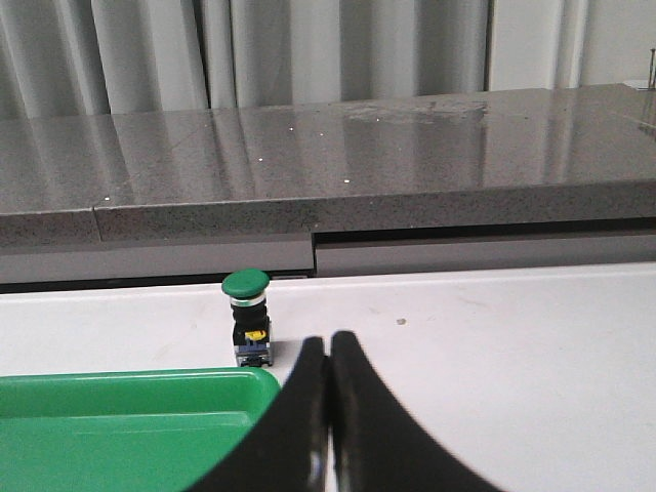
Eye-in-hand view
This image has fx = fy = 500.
the surface at <254, 238> or the surface at <446, 87> farther away: The surface at <446, 87>
closest to lens, the surface at <413, 82> or the surface at <36, 281>: The surface at <36, 281>
the surface at <526, 58> camera depth: 104.7 cm
the surface at <144, 279> camera range: 57.2 cm
